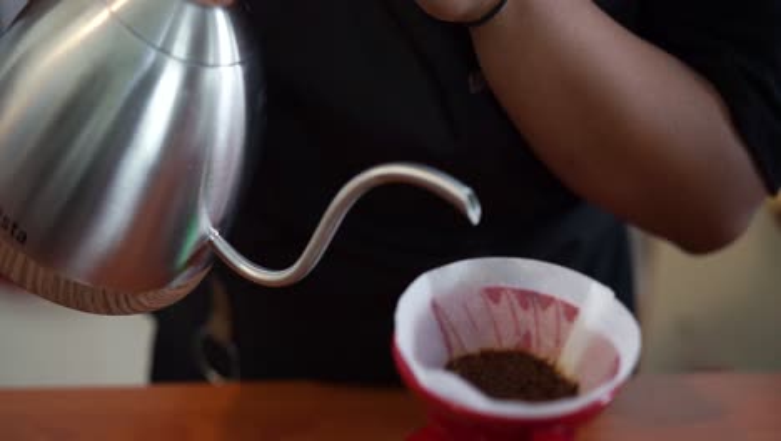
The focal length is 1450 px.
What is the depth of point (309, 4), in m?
0.852
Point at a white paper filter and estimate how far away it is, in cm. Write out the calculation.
Pixel: (516, 324)
Endpoints: (396, 318), (639, 341)
Size in pixels = sqrt((639 - 396)^2 + (341 - 318)^2) = 244 px
True size: about 11.8 cm
Distance = focal length * true size / size in pixels = 1450 * 11.8 / 244 = 70.1 cm
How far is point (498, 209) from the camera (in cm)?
91.5
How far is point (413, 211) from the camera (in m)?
0.910
